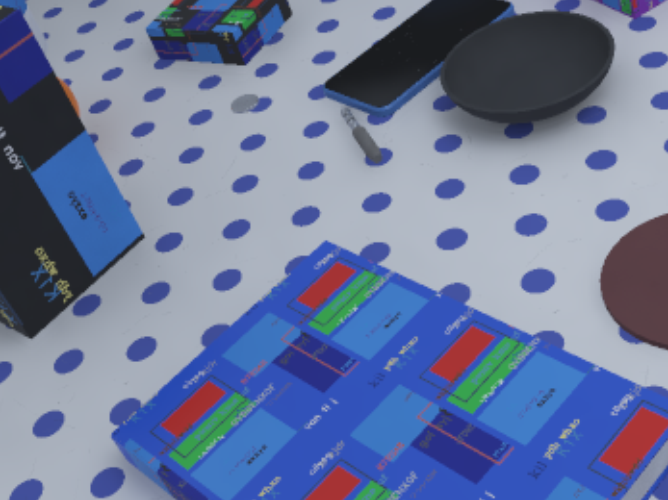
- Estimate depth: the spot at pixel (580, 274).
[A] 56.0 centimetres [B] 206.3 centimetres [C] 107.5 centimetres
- A
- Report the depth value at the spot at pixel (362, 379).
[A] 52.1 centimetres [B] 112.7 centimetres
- A
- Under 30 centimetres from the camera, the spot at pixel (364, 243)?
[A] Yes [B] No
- B
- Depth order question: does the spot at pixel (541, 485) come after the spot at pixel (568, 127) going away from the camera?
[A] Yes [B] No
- B
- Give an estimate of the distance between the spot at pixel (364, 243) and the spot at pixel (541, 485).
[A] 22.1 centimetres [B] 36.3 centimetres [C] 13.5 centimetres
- A
